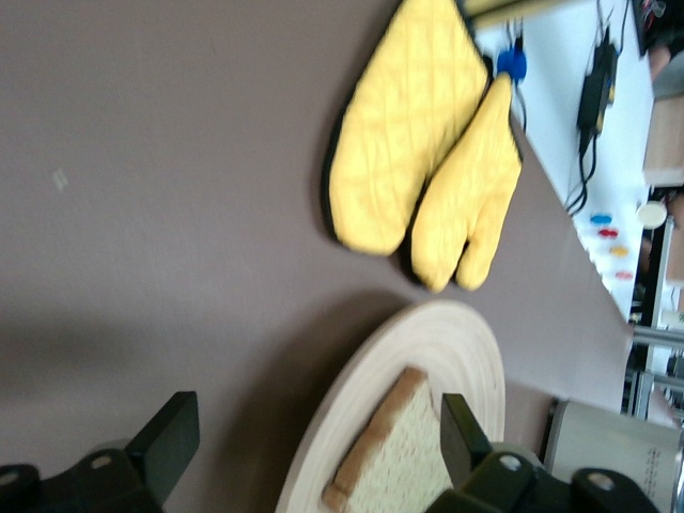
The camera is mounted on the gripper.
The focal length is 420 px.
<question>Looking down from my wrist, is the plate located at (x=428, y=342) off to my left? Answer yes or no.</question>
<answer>no</answer>
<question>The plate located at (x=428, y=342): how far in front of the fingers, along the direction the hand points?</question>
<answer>165mm</answer>
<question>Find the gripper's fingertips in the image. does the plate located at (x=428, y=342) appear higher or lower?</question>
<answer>higher</answer>
